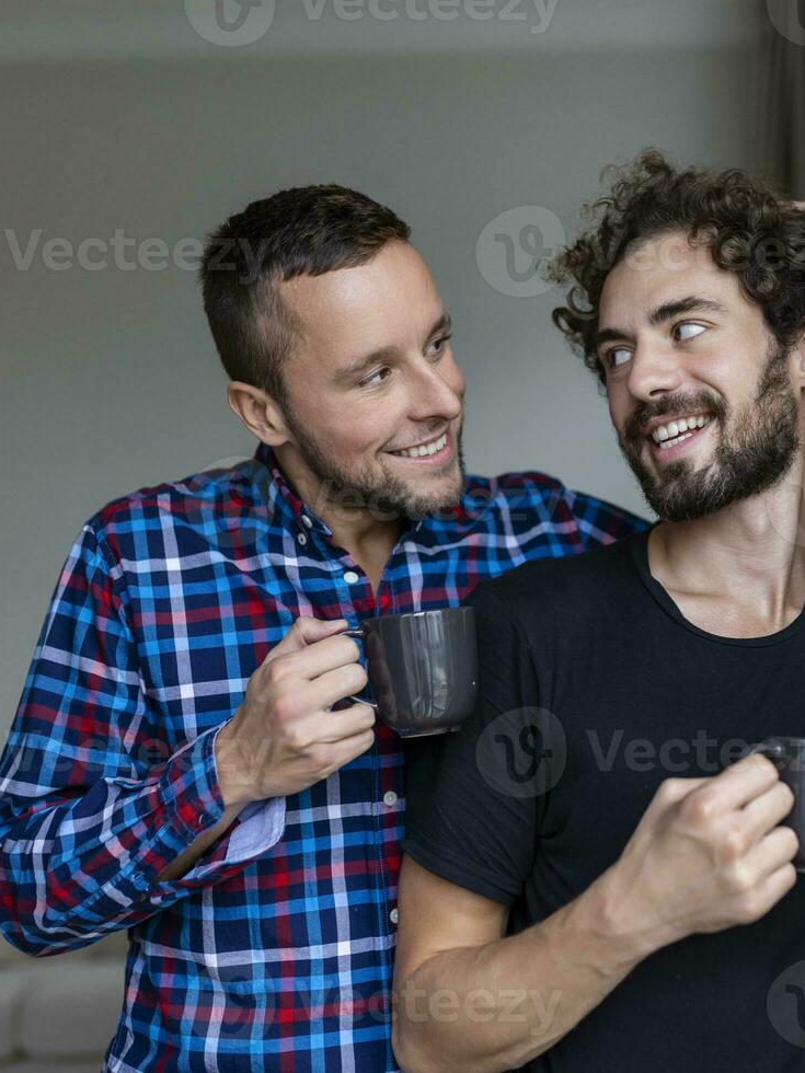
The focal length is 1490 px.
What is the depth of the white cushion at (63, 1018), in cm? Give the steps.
Edge pixels: (17, 1014), (119, 1014)
Actual size ≈ 25.6 cm
Size in pixels = 119 − 17 = 102 px
Distance = focal length × actual size / size in pixels = 1490 × 25.6 / 102 = 374.0 cm
